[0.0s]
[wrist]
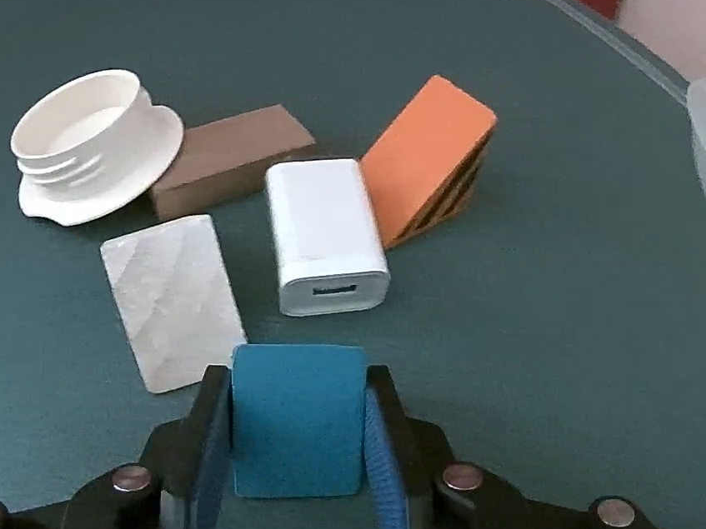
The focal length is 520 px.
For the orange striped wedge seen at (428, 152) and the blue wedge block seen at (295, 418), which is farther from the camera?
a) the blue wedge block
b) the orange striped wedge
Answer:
b
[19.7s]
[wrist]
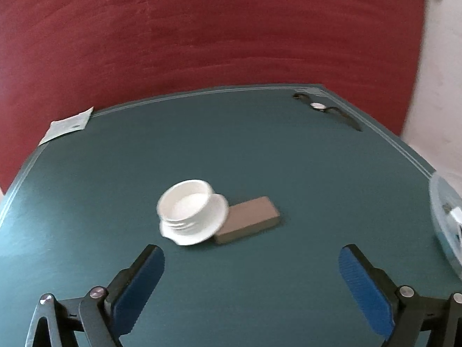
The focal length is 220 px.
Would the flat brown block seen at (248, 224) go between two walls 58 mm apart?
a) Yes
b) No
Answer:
a
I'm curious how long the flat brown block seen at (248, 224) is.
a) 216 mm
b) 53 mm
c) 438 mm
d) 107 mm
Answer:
b
